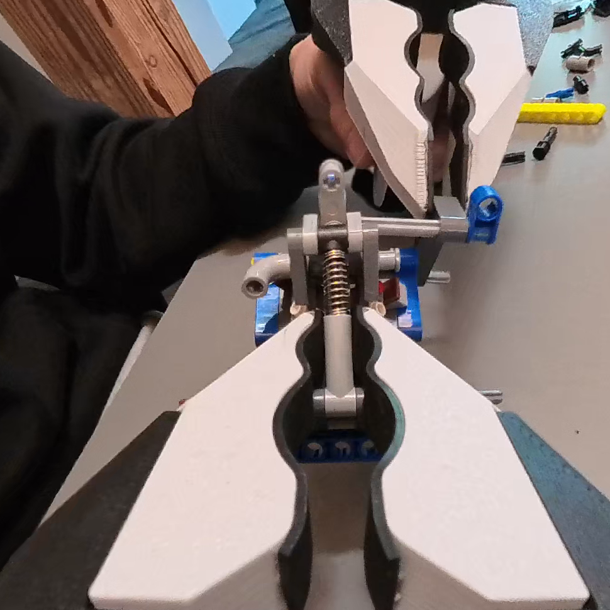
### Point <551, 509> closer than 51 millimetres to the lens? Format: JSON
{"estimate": false}

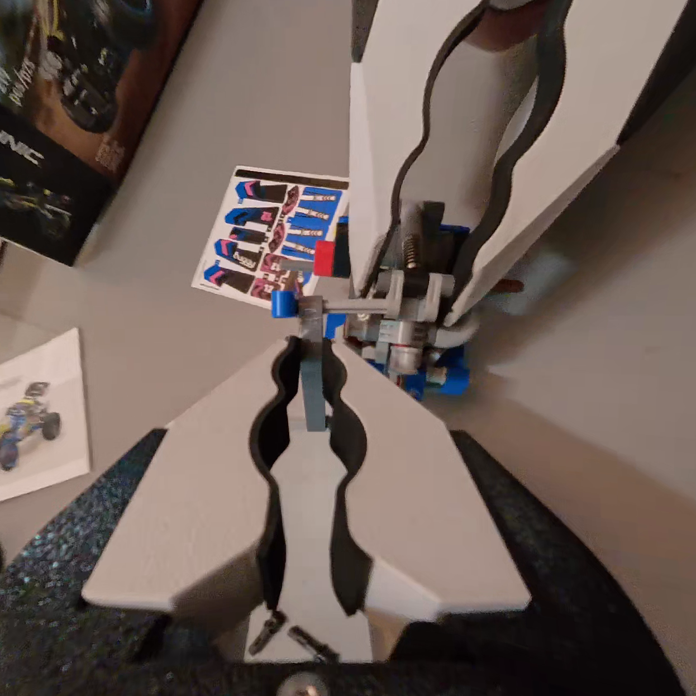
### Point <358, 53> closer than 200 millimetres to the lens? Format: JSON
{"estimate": true}

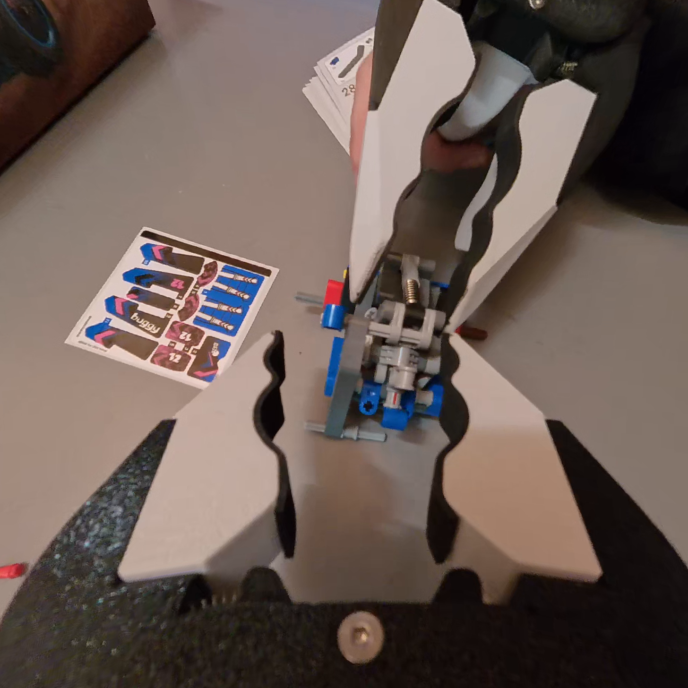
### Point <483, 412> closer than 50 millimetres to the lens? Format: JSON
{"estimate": false}

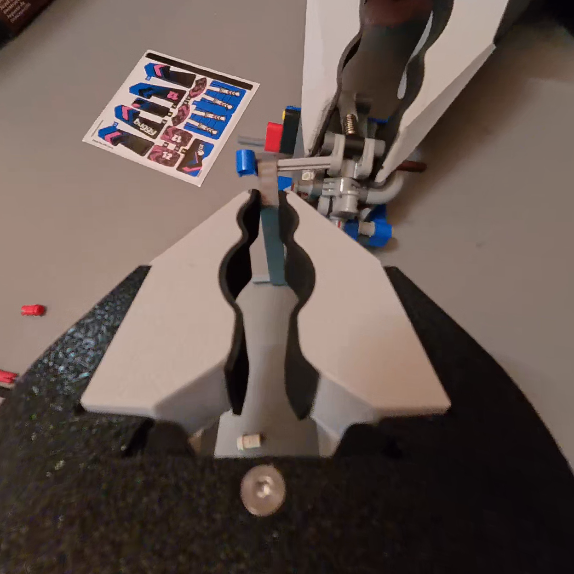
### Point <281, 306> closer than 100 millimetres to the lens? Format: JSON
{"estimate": false}

